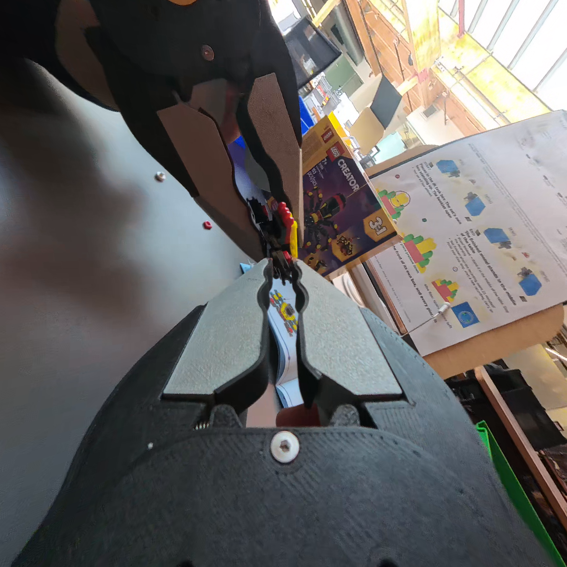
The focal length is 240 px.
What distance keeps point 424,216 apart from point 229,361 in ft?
1.32

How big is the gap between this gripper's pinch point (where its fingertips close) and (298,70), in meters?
1.58

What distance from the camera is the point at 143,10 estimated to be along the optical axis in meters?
0.10

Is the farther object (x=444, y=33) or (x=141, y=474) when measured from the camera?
(x=444, y=33)

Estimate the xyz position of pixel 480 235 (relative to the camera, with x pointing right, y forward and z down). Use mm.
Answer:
(293, 353, -72)

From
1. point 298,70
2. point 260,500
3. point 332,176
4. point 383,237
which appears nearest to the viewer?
point 260,500

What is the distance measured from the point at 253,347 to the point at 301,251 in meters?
0.28

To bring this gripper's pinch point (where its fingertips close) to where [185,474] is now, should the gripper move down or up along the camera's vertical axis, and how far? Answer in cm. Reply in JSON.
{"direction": "down", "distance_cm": 5.1}

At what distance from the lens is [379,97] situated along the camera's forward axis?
180.7 cm

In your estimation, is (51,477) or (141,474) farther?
(51,477)

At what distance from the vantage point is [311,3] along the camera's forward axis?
4821 millimetres

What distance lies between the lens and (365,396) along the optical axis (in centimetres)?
6.4

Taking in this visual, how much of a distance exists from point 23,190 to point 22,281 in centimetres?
5.9

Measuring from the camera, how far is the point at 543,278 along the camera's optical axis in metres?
0.33

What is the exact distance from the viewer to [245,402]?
0.234 feet

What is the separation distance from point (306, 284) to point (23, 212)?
0.530 feet

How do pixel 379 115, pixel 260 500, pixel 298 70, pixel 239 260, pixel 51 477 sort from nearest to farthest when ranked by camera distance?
pixel 260 500 < pixel 51 477 < pixel 239 260 < pixel 298 70 < pixel 379 115

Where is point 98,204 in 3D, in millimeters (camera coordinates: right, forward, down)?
(-130, 167, -56)

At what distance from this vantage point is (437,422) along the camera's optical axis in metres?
0.06

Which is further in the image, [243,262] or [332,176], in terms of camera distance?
[332,176]

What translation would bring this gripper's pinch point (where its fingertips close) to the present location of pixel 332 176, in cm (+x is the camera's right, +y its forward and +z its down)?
(6.7, 16.8, -13.0)

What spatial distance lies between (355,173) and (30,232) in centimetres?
30.9

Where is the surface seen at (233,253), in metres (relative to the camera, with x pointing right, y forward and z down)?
(-0.054, 0.258, -0.032)

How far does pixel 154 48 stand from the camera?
4.15 inches

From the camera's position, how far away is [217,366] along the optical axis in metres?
0.07

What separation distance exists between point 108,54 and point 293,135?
92 mm

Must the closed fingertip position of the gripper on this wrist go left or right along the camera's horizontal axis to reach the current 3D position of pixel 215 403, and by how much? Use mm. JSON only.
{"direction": "left", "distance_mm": 18}
